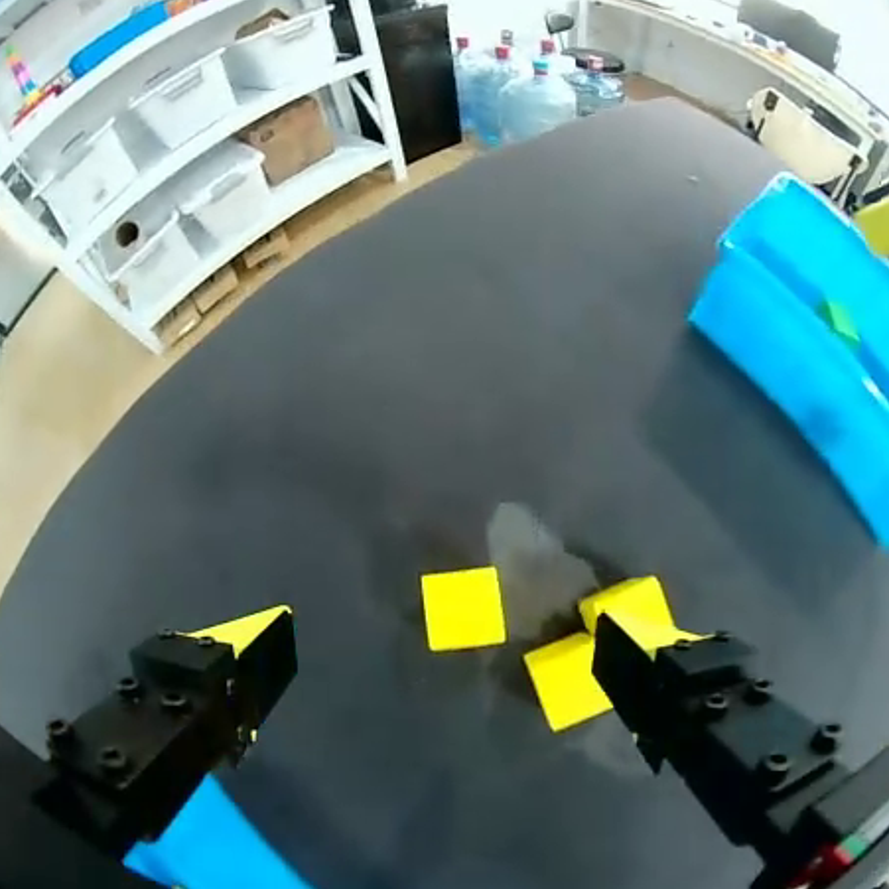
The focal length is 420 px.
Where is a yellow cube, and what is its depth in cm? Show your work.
Position in the image: (460, 598)
Edge pixels: (424, 614), (500, 604)
Size in the image = √((500 − 424)² + (614 − 604)²) = 77 px
Real size ≈ 3.1 cm
Distance = focal length × real size ÷ size in the image = 420 × 3.1 ÷ 77 = 16.9 cm
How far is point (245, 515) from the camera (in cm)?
20.7
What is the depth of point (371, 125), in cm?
118.9
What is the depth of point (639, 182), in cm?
26.6
